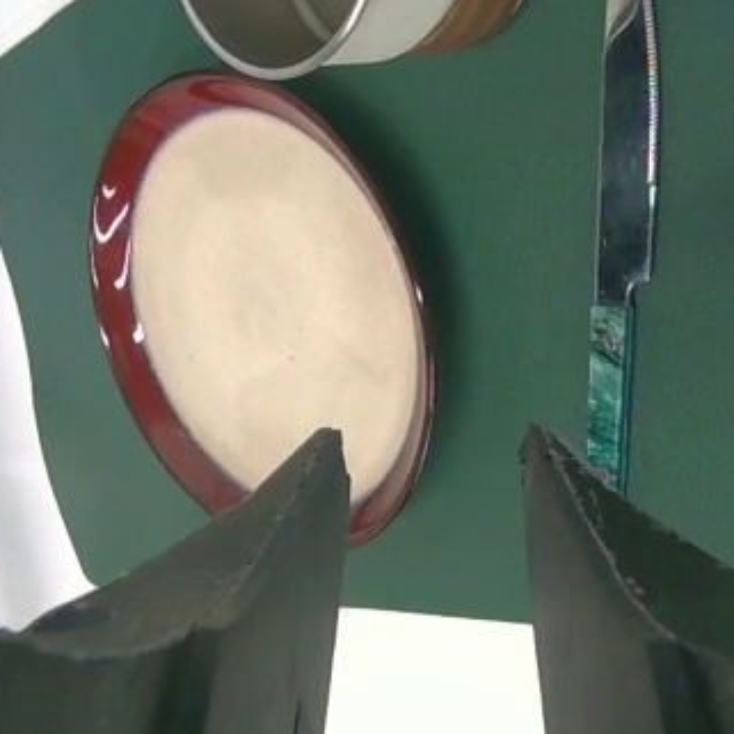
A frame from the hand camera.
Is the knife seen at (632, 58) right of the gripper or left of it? right
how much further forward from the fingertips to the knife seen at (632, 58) 14.4 centimeters
